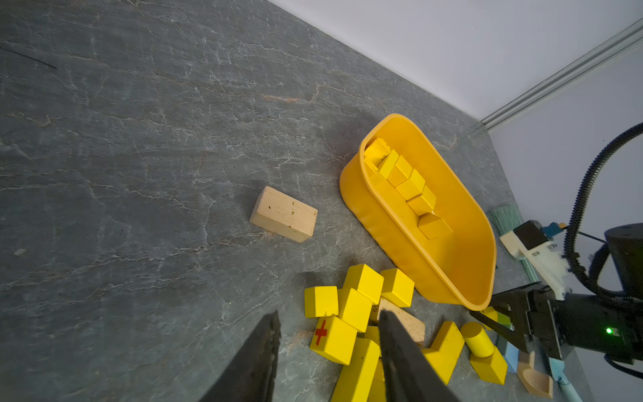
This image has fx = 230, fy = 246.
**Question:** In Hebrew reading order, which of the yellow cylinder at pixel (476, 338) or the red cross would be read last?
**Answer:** the red cross

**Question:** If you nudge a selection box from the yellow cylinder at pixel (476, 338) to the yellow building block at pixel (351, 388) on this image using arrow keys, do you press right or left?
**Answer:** left

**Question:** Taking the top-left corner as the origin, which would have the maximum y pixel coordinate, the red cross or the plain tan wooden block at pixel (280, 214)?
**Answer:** the red cross

